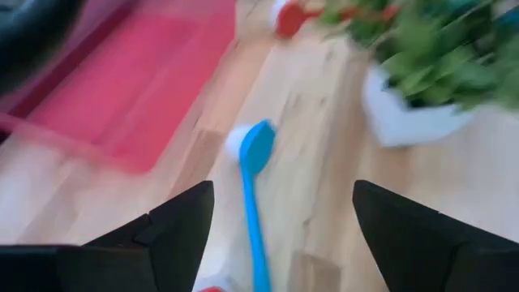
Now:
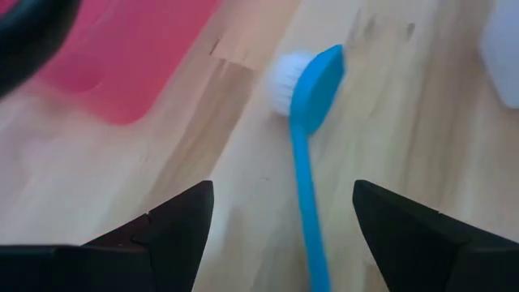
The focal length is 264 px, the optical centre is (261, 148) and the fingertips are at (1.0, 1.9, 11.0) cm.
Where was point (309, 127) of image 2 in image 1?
[253, 169]
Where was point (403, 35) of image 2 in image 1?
[317, 105]
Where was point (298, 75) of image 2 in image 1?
[243, 137]
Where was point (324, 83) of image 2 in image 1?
[260, 141]
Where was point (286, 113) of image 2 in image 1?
[240, 160]
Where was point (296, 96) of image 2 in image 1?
[243, 151]
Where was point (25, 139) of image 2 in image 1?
[77, 188]
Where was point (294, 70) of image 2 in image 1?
[241, 135]
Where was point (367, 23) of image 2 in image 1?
[295, 99]
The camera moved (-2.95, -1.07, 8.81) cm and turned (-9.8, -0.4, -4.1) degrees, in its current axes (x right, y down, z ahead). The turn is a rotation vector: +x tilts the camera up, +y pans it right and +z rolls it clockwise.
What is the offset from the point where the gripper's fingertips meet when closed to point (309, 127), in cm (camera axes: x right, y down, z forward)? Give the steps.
Match in image 1: (253, 169)
Lens distortion: small
With the camera's turn undone = (253, 169) rotated by (9.8, 0.4, 4.1) degrees = (255, 123)
Shift in x = 255 - 309 = -54 px
Pixels from centre = 255 - 261 = -6 px
Depth = (focal length * move right - pixels from centre * move ahead) / shift = (264 * (-2.95) - (-6) * 8.81) / (-54) = (-778.8 - (-52.86)) / (-54) = -725.94 / (-54) = 13.4 cm
Right of the camera = (x - centre x) * depth / focal length = (309 - 261) * 13.4 / 264 = 2.4 cm
Down from the camera = (y - centre y) * depth / focal length = (127 - 148) * 13.4 / 264 = -1.1 cm
From the fingertips = (right, down, depth) - fingertips = (2.4, -1.1, 13.4) - (1.0, 1.9, 11.0) = (1.4, -3.0, 2.4) cm
If I closed now, would that point be between the fingertips? no
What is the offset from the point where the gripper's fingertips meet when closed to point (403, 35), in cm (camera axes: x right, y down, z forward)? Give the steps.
Match in image 1: (317, 105)
Lens distortion: small
With the camera's turn undone = (317, 105) rotated by (9.8, 0.4, 4.1) degrees = (326, 61)
Shift in x = 326 - 403 = -77 px
Pixels from centre = 326 - 261 = 65 px
Depth = (focal length * move right - pixels from centre * move ahead) / shift = (264 * (-2.95) - 65 * 8.81) / (-77) = (-778.8 - 572.65) / (-77) = -1351.45 / (-77) = 17.6 cm
Right of the camera ~ 9.7 cm
Down from the camera ~ -7.6 cm
From the fingertips = (right, down, depth) - fingertips = (9.7, -7.6, 17.6) - (1.0, 1.9, 11.0) = (8.7, -9.5, 6.6) cm
If I closed now, would that point be between the fingertips? no
